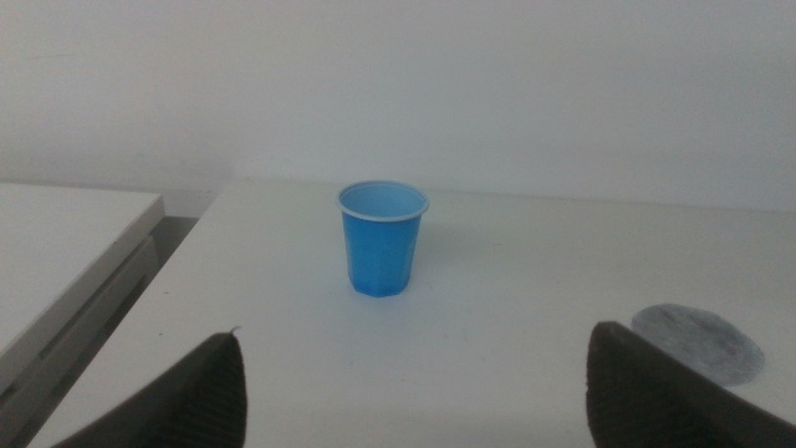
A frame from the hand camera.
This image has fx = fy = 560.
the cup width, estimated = 0.056 m.
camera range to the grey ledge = 0.476 m.
